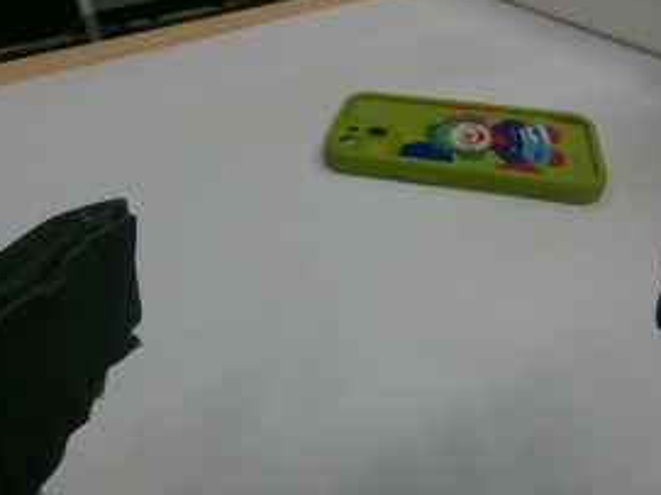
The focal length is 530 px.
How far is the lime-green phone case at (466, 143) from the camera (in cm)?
28.9
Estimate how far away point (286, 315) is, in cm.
21.7
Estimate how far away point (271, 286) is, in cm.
22.9
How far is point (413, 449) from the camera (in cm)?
17.4
